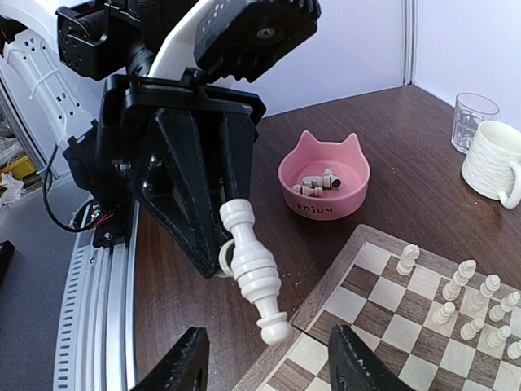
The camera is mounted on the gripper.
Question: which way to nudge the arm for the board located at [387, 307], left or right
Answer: Right

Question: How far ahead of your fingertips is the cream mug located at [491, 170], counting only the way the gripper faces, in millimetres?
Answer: About 222 mm

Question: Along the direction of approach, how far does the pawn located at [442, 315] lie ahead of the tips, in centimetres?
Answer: About 7 cm

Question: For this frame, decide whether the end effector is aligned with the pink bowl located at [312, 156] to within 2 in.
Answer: Nope

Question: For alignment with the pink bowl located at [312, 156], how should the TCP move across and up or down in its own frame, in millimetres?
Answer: Right by 71 mm and down by 31 mm

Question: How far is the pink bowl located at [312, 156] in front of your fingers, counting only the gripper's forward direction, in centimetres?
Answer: About 35 cm

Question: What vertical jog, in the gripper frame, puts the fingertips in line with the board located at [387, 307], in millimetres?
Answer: Down by 103 mm

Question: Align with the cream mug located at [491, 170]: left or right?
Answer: Right

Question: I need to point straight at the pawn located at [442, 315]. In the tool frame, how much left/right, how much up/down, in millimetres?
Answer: Right by 157 mm and down by 91 mm

